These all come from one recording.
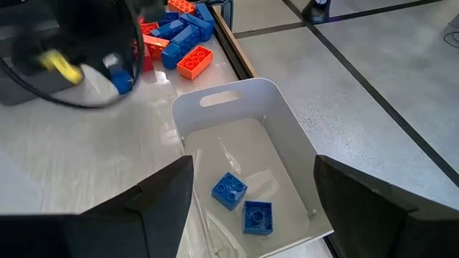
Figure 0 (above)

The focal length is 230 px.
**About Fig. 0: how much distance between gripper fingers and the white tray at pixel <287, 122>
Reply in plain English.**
19.0 centimeters in a straight line.

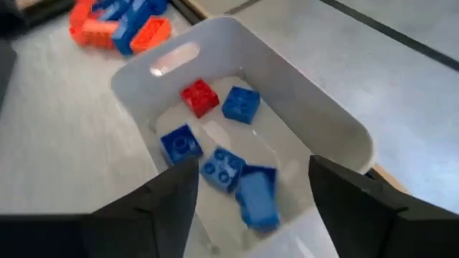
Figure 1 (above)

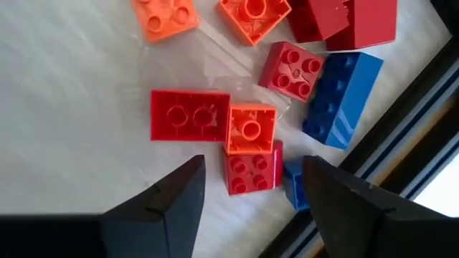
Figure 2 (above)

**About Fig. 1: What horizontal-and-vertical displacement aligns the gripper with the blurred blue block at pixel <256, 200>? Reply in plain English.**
Adjust 1.1 centimeters to the right and 6.3 centimeters down.

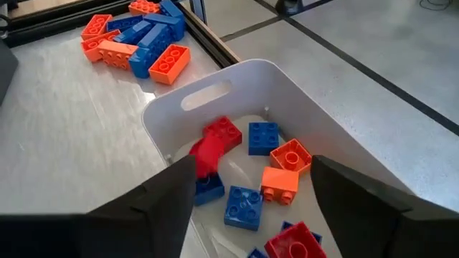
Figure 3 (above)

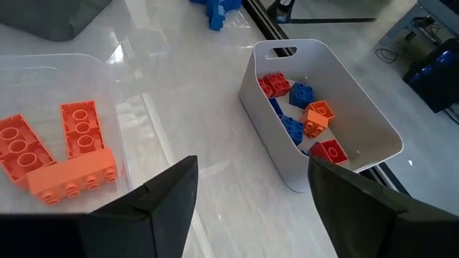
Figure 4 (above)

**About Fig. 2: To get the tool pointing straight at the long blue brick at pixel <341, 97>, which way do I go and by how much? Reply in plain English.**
Move the gripper 6.3 centimeters to the right and 2.2 centimeters up.

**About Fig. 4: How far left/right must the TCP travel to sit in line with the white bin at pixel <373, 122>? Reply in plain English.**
About 18.0 centimeters to the right, I think.

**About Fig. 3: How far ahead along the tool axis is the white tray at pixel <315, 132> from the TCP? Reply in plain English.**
That'd be 10.2 centimeters.

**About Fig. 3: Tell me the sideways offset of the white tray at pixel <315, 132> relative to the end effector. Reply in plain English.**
About 6.7 centimeters to the right, I think.

